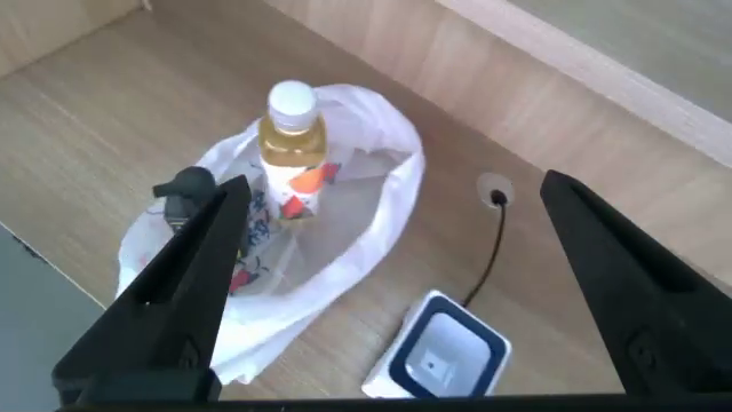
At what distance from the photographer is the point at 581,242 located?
9.9cm

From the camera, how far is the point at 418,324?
14.76 inches

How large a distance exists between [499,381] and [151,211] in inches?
15.48

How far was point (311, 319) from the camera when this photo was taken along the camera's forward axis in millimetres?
382

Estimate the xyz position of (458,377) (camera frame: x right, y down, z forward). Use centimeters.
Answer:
(9.2, 17.3, 36.3)

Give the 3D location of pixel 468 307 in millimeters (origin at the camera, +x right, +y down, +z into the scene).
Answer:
(118, 119, 419)

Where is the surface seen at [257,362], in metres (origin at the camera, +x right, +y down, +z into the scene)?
(-0.102, 0.152, 0.350)

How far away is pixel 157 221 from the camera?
13.80 inches

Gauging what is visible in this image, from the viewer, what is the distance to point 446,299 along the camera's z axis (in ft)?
1.276

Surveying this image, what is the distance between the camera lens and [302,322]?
37.6 centimetres

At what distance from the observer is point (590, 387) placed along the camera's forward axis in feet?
1.321

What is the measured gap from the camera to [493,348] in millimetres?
384

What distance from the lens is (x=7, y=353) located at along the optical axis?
831mm
